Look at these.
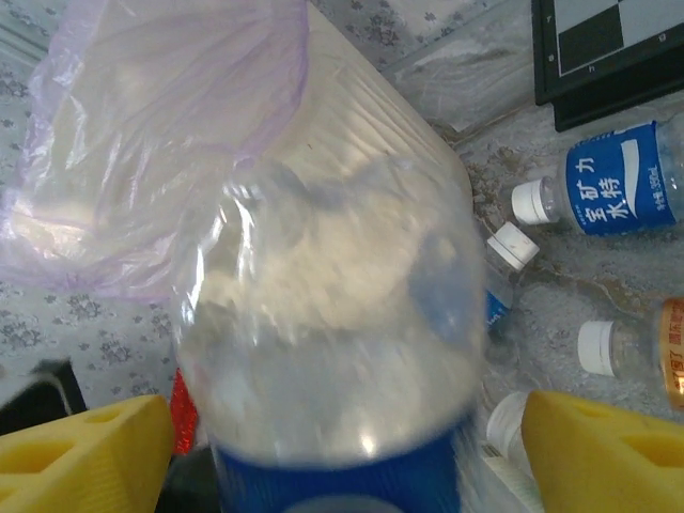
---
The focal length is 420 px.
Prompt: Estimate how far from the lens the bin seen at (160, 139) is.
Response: About 196 mm.

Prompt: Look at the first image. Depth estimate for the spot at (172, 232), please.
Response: About 211 mm.

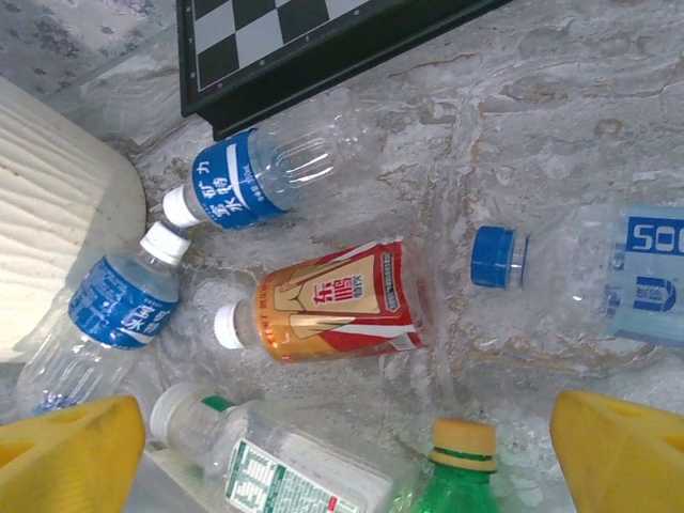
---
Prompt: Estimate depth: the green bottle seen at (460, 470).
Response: About 192 mm.

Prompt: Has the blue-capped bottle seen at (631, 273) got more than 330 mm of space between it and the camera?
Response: Nope.

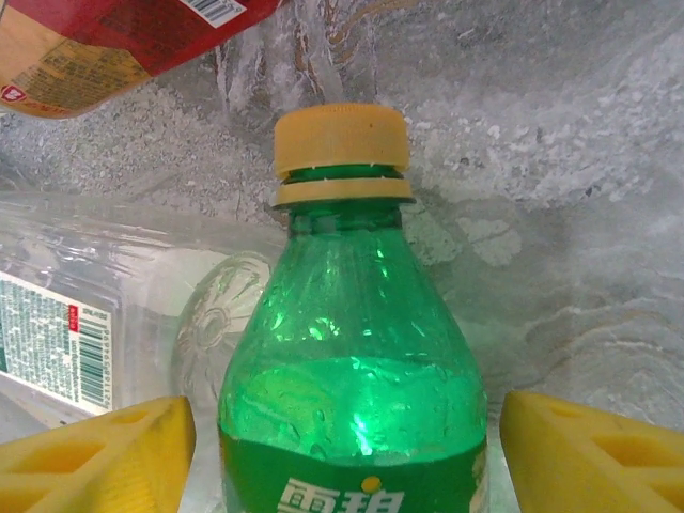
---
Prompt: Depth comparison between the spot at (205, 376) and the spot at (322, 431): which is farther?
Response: The spot at (205, 376).

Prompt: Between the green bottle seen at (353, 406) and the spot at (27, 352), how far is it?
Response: About 82 mm.

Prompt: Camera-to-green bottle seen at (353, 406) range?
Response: About 71 mm.

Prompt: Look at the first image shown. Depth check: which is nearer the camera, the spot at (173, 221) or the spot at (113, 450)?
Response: The spot at (113, 450).

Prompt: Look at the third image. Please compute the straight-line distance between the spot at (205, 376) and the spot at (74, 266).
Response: About 39 mm.

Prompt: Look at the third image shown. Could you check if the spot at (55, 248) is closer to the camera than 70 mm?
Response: Nope.

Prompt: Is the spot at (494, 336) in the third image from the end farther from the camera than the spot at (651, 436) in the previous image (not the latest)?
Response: Yep.

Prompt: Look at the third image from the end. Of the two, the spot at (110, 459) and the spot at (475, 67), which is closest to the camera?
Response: The spot at (110, 459).

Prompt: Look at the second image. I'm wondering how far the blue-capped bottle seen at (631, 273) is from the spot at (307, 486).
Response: About 171 mm.

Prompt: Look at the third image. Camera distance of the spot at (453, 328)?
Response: About 87 mm.

